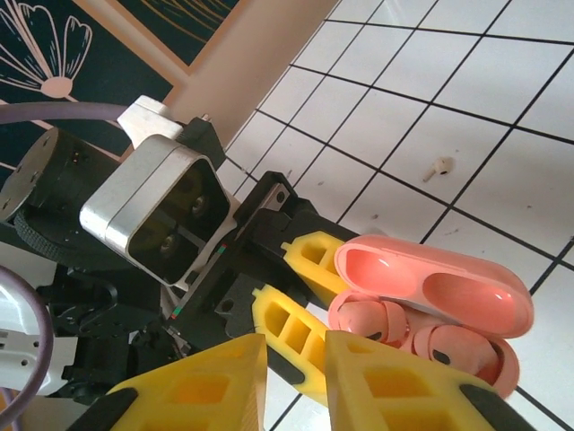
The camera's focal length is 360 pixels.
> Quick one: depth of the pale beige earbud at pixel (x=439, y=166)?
0.366 meters
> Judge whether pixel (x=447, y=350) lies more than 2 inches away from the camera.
yes
